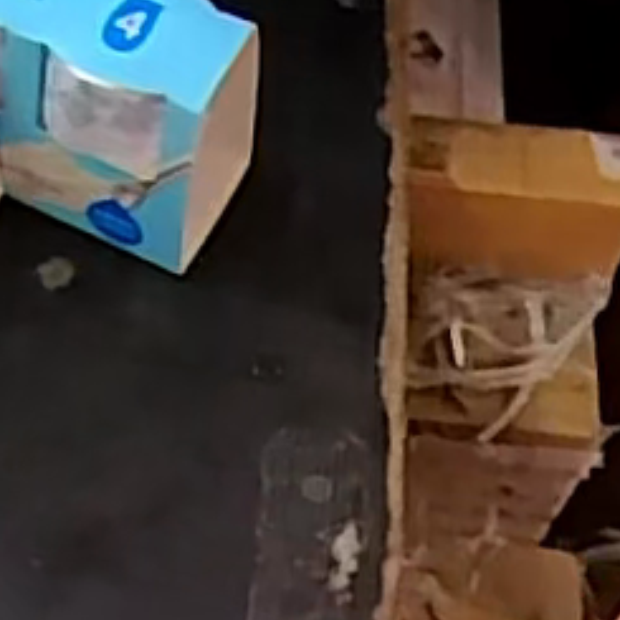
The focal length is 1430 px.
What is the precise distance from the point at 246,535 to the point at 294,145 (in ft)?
0.56

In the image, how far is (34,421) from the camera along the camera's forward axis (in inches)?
20.97

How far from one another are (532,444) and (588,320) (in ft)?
0.23

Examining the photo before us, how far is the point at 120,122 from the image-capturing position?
0.51 meters

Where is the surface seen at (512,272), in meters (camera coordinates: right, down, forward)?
(0.098, -0.018, 0.711)

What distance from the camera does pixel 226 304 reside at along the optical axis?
56.7 cm

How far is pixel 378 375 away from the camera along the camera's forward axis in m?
0.56

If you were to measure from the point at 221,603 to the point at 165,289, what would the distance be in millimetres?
133

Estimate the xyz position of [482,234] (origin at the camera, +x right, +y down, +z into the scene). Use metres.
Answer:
(0.081, -0.036, 0.689)

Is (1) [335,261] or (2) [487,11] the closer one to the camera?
(1) [335,261]

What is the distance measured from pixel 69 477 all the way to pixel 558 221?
281mm

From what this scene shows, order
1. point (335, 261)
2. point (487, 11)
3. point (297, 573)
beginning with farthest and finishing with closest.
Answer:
point (487, 11), point (335, 261), point (297, 573)

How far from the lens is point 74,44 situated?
0.50 metres

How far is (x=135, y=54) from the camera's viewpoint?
0.50 metres

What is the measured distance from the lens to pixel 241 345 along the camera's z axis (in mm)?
561

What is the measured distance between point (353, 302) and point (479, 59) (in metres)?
0.22

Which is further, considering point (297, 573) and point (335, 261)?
point (335, 261)

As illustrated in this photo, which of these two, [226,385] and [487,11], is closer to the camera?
[226,385]

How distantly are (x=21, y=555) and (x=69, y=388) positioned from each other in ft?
0.23

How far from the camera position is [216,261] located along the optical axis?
571 millimetres

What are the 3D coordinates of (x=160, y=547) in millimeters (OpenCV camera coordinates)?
(-54, 86, 511)

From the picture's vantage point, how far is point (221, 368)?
0.56m

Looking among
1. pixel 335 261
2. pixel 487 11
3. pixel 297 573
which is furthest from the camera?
pixel 487 11
